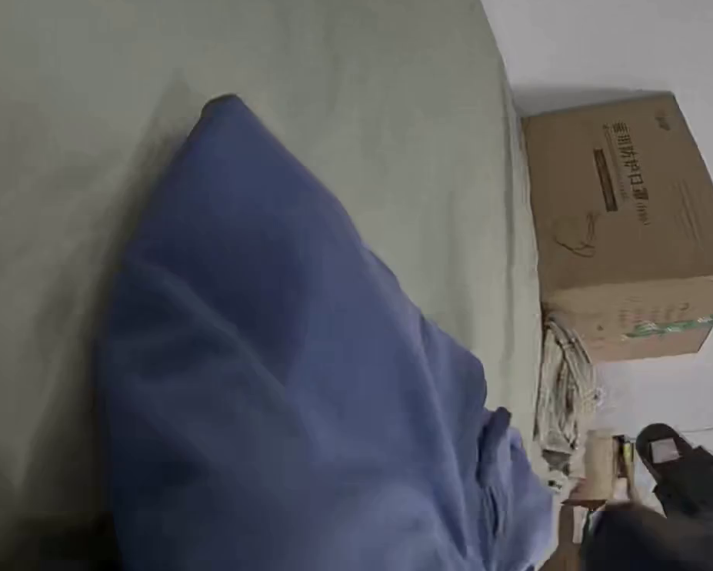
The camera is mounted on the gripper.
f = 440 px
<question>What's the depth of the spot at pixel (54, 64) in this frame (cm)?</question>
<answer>approx. 6.9 cm</answer>
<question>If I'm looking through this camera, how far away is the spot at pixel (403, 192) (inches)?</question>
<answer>approx. 9.0 in</answer>
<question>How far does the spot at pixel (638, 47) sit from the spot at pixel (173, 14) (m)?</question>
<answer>approx. 1.255 m</answer>
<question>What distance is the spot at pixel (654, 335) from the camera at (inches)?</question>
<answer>approx. 41.0 in</answer>
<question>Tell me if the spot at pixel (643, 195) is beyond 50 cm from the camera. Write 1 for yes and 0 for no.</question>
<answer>1</answer>
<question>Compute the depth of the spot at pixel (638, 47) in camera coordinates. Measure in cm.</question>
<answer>approx. 89.3 cm</answer>
